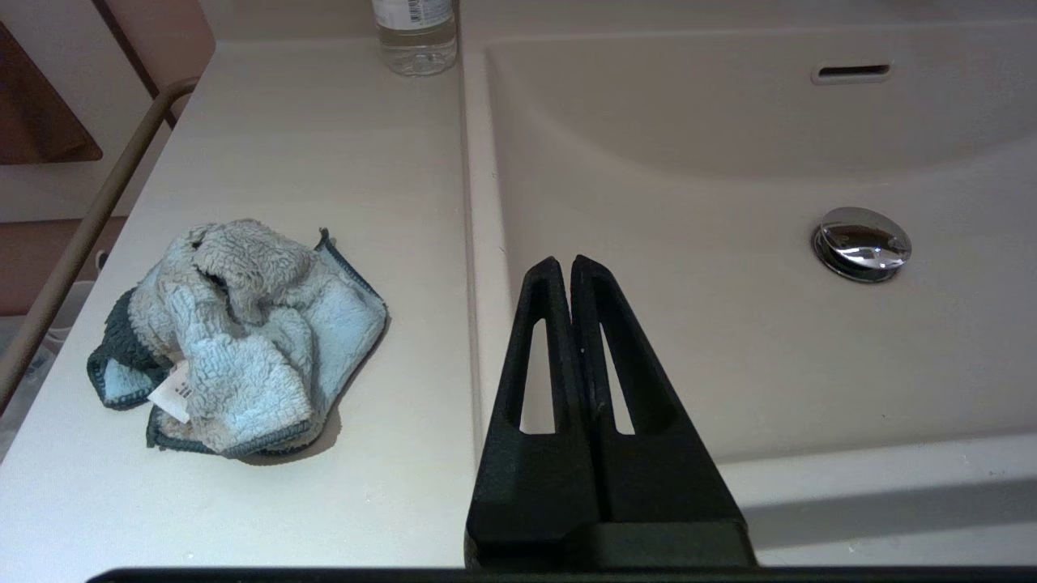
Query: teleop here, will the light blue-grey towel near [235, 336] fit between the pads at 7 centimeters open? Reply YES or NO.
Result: NO
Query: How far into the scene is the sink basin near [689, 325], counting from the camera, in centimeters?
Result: 33.8
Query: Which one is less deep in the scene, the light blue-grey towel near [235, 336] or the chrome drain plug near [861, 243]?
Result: light blue-grey towel
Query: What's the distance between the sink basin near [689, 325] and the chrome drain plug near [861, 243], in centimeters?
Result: 16.1
